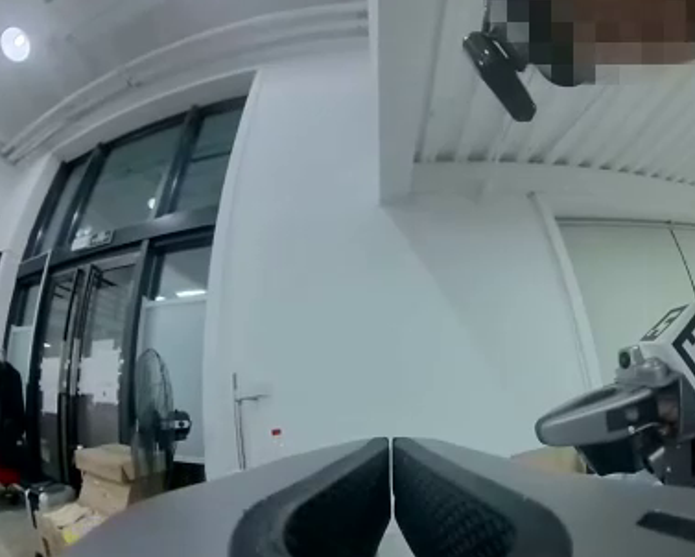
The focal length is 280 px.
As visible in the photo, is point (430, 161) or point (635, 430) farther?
point (430, 161)

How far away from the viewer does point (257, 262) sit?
1696 millimetres

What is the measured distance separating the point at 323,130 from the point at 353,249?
3.527 feet

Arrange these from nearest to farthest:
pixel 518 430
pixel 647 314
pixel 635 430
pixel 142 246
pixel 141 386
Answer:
pixel 635 430, pixel 518 430, pixel 647 314, pixel 141 386, pixel 142 246

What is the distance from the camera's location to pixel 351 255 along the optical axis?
1.605m

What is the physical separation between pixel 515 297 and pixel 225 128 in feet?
10.246

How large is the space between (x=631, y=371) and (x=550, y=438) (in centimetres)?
11.1

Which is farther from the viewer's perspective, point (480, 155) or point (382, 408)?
point (480, 155)

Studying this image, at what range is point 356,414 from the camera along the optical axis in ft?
4.233

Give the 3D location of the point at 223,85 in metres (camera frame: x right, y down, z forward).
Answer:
(-1.334, -2.008, 2.590)

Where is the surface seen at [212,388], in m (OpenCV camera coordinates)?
(-0.773, 0.600, 1.460)

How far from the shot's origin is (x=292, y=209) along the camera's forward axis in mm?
1795

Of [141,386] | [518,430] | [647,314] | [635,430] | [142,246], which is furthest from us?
[142,246]

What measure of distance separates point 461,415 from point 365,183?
1.490 m

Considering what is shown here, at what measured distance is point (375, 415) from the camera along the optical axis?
127.2 cm

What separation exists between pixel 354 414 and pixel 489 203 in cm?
147.5

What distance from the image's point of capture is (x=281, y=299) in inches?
62.18

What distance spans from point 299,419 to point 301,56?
3.244 meters

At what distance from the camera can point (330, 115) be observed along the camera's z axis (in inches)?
82.23

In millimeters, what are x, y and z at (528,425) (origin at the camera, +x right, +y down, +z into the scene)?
(900, 743, 1108)

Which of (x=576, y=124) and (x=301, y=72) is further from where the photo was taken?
(x=301, y=72)

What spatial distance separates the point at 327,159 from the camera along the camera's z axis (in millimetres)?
1907

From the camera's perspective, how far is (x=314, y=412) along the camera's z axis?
1.330 m
